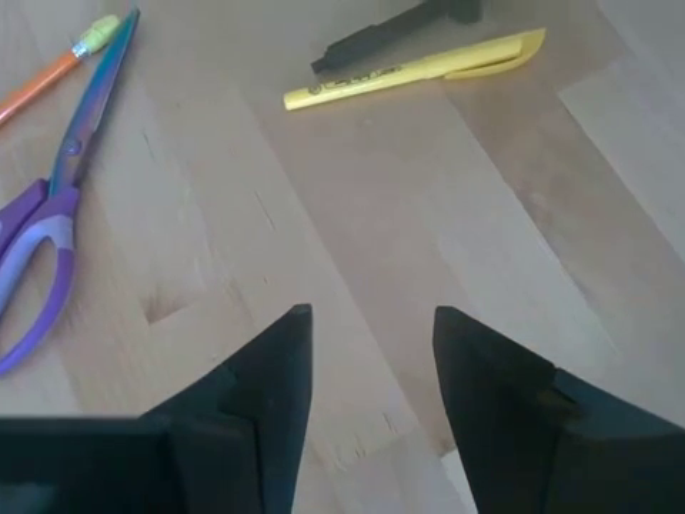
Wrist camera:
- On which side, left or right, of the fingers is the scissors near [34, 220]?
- left
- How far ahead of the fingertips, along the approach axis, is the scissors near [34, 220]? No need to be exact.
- approximately 13 cm
